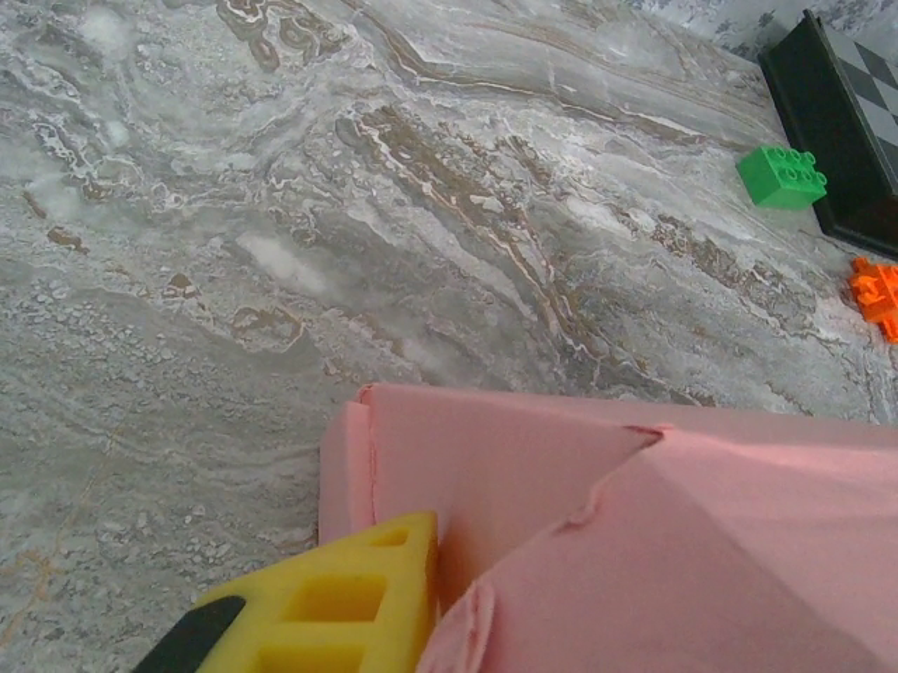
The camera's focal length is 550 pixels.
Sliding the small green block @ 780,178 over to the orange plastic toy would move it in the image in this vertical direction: down.
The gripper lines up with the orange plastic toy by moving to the right.
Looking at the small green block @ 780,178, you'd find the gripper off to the left in this shot.
